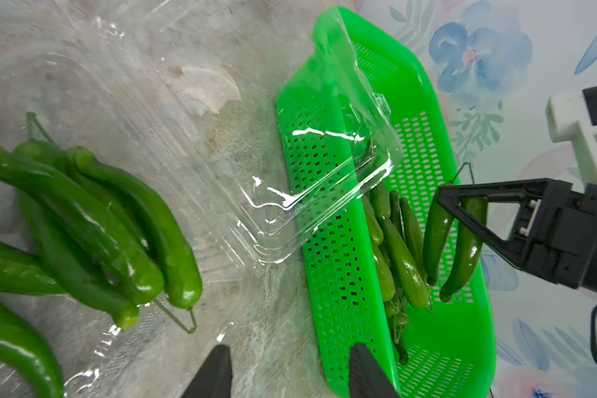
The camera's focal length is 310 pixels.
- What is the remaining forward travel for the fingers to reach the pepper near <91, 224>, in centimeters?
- 6.5 cm
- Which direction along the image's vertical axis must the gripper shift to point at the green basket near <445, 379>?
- down
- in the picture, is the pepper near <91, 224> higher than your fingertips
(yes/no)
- yes
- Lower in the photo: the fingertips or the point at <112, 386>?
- the point at <112, 386>
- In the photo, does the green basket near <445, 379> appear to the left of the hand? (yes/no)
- no
